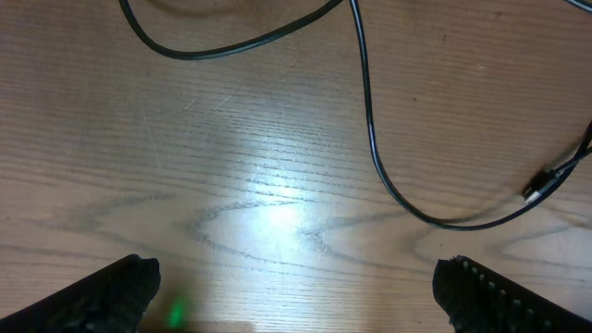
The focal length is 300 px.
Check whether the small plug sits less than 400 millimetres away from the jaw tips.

Yes

